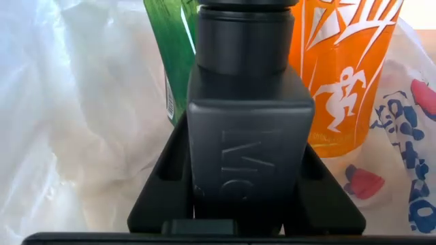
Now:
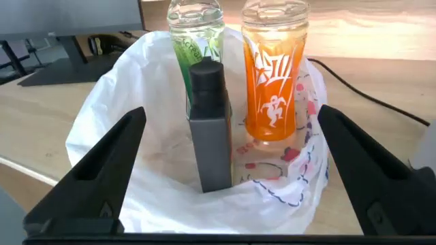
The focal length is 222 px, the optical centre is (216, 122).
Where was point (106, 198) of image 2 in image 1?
on the gripper
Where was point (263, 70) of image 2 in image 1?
[336, 5]
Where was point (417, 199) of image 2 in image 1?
on the gripper
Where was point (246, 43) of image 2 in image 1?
out of view
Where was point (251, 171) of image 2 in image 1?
hidden
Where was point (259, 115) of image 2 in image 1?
hidden
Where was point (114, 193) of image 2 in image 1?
on the gripper
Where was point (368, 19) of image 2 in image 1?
out of view
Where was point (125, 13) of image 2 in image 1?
out of view
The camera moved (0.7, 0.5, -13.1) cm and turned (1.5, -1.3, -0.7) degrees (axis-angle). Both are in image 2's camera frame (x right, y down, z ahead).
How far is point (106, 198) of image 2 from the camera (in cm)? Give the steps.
In image 1: it moves with the camera, so can't triangulate
Estimated depth ≈ 7.8 cm
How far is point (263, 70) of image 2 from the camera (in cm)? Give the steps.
In image 1: (336, 5)
Lens distortion: small
Corrected for the turn = (336, 5) rotated by (-1.5, 1.3, 0.7) degrees = (342, 12)
Disparity in x = 342 - 263 = 79 px
Pixels from centre = 342 - 216 = 126 px
Depth = (focal length * move right - pixels from centre * move ahead) / disparity = (222 * 0.7 - 126 * (-13.1)) / 79 = (155.4 - (-1650.6)) / 79 = 1806 / 79 = 22.9 cm
